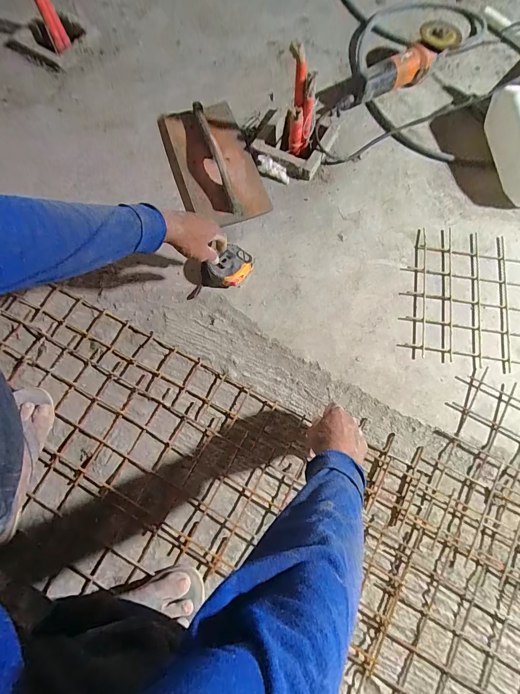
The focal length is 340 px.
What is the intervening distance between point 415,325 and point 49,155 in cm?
91.5

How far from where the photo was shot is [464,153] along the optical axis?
76.5 centimetres

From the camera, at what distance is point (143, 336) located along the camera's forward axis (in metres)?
0.668

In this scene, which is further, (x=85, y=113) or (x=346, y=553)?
(x=85, y=113)

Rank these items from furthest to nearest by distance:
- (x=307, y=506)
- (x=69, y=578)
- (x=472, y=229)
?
(x=472, y=229)
(x=69, y=578)
(x=307, y=506)

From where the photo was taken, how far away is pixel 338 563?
0.937ft

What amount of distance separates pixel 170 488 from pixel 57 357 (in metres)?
0.335

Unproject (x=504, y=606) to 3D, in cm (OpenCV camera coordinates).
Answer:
(39.1, 41.5, 54.3)

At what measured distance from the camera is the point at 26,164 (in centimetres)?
82.8

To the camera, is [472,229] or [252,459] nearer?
[252,459]

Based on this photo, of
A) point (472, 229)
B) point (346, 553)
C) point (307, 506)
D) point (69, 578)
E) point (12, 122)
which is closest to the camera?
point (346, 553)

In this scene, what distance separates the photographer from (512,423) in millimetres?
608

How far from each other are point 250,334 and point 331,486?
352mm

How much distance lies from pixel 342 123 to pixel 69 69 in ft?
2.351

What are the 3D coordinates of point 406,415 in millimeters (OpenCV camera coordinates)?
(268, 125, 620)

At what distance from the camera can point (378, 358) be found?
0.647 meters

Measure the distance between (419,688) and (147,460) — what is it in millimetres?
549

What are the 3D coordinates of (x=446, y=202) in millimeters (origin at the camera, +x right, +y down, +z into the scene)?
(408, -316, 743)

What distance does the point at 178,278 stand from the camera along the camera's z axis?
0.686m

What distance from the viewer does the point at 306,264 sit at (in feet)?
2.287

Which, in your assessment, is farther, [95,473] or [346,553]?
[95,473]

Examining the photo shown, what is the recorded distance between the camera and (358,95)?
2.514 ft

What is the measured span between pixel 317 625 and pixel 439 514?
0.442 metres
